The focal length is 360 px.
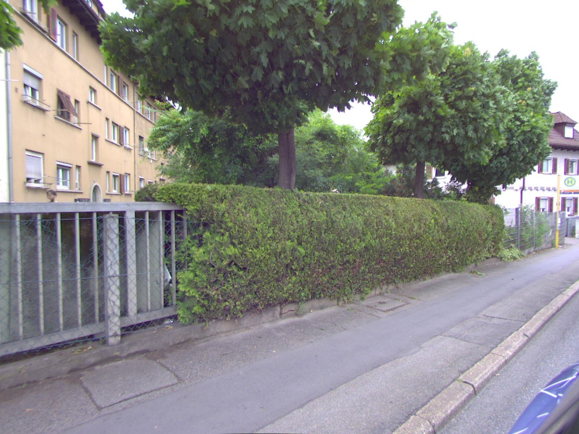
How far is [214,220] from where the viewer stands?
12.1 ft

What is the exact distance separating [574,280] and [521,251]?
4.60 m

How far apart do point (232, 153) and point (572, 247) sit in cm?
1549

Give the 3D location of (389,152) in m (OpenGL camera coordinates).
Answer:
(2.19, 1.37, -8.09)

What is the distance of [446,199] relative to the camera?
9.68 metres

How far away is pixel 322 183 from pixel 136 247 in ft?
29.7

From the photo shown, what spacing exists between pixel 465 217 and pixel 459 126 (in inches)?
88.2

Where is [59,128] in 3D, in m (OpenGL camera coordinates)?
(-9.73, 3.59, -14.48)

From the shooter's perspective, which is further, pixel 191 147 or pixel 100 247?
pixel 191 147

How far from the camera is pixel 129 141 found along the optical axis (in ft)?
78.2

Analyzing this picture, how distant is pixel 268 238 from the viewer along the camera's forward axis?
4.11 m

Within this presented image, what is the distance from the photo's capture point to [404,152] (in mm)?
7857

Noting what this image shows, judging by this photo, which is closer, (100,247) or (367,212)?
(100,247)

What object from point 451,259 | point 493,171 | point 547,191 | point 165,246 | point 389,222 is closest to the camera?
point 165,246

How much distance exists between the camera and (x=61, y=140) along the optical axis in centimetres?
1471

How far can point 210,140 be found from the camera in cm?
1292

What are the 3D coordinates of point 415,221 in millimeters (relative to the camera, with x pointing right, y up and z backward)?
(2265, -77, -6682)

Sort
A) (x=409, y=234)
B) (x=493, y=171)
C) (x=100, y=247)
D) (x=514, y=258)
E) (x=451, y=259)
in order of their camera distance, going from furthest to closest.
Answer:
(x=514, y=258) → (x=493, y=171) → (x=451, y=259) → (x=409, y=234) → (x=100, y=247)

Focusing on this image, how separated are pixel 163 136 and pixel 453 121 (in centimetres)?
810

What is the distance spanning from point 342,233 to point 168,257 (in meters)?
2.51

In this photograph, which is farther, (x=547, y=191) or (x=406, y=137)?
(x=547, y=191)

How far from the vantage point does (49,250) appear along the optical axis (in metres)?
2.85

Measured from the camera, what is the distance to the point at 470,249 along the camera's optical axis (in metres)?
9.01
